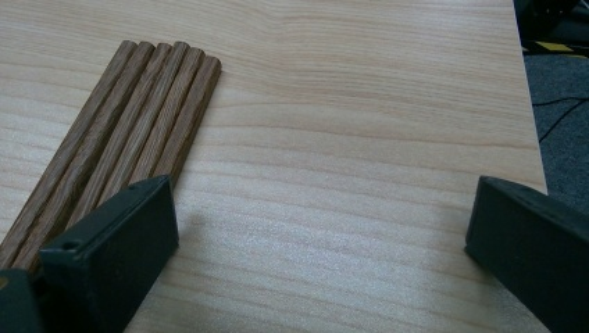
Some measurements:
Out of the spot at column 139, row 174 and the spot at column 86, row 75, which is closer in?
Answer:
spot at column 139, row 174
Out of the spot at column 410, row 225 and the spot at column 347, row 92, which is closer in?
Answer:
spot at column 410, row 225
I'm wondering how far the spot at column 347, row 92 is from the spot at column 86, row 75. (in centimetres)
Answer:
11.2
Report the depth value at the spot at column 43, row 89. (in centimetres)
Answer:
12.6
